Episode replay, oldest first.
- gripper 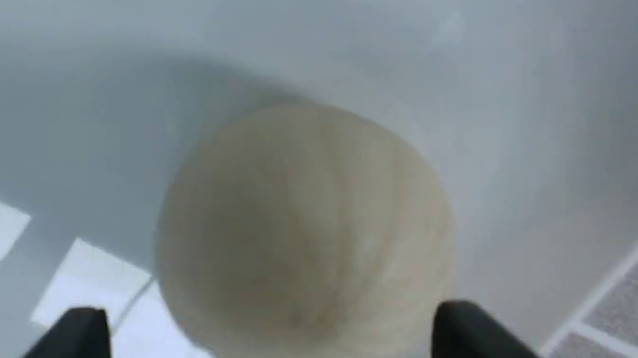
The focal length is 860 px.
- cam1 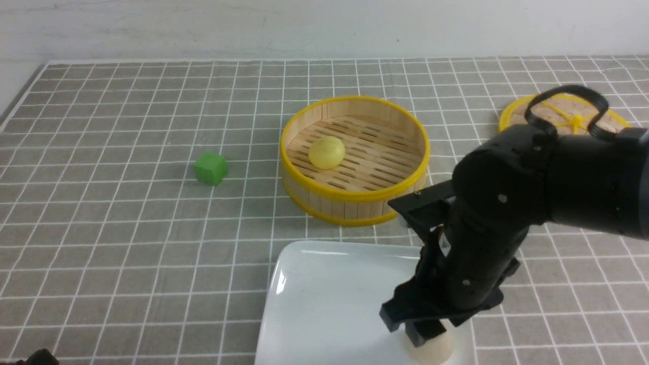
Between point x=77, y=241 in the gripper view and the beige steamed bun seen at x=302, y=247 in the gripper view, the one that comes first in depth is the beige steamed bun seen at x=302, y=247 in the gripper view.
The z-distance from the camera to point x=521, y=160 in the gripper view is 17.1 centimetres.
